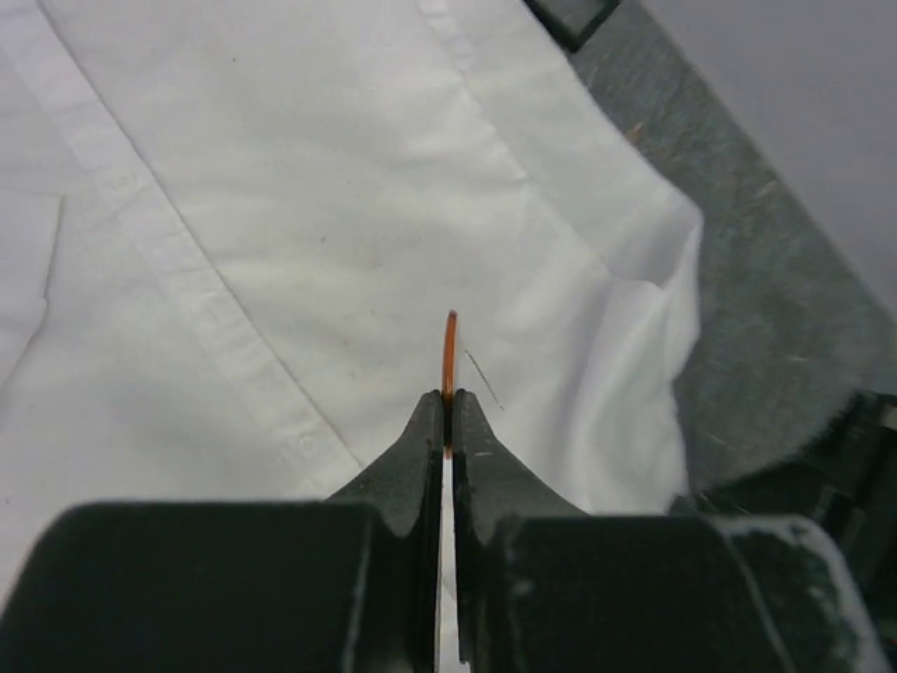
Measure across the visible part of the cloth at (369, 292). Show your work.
True size ≈ 36.0 cm
Endpoints: (49, 292), (695, 292)
Size in pixels = 695 − 49 = 646 px
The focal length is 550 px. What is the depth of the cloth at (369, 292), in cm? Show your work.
Distance from the camera = focal length × true size ÷ size in pixels = 550 × 36.0 ÷ 646 = 30.7 cm
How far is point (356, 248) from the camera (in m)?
0.33
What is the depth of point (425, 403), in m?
0.14
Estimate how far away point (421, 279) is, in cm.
33.4
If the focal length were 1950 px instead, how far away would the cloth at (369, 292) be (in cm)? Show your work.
Distance from the camera = focal length × true size ÷ size in pixels = 1950 × 36.0 ÷ 646 = 108.7 cm
